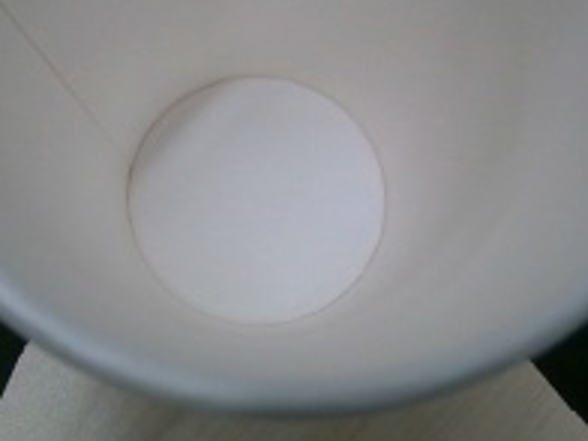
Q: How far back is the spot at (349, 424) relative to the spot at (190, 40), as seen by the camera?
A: 25 mm
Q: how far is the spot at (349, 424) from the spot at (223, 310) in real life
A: 37 mm
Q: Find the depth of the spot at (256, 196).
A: 149 mm
